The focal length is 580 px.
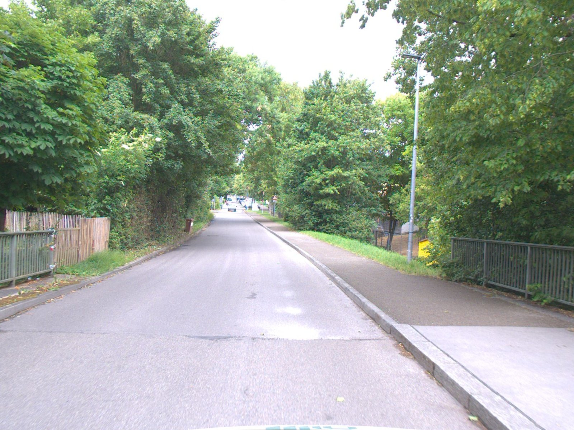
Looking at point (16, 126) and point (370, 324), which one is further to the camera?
point (16, 126)

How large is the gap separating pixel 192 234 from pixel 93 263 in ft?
75.7

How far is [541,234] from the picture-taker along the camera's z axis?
10540 mm

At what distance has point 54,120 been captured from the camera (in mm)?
11544

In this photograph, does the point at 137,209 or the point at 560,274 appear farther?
the point at 137,209

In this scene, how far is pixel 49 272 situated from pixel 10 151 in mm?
3020

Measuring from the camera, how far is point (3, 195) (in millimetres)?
12093

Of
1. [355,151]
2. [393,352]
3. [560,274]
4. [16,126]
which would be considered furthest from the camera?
[355,151]

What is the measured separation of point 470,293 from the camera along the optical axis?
11.3m

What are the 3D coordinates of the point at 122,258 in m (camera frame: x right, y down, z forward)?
(-4.78, 1.20, 16.84)

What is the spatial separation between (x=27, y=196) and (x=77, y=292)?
98.2 inches

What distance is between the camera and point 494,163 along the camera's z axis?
8411 mm

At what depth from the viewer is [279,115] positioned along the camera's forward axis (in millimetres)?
62734

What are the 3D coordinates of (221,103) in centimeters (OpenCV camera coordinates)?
(-306, -501, 2710)

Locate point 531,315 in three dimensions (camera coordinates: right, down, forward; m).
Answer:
(3.68, 1.44, 8.77)

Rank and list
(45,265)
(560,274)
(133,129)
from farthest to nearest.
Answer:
(133,129) → (45,265) → (560,274)

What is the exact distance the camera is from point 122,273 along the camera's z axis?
15.4 m

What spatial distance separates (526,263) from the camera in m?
10.9

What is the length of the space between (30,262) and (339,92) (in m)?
35.6

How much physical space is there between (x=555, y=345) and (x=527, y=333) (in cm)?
70

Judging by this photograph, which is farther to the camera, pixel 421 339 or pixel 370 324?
pixel 370 324

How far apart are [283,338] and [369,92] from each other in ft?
130

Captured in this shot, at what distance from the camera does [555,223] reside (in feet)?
43.3
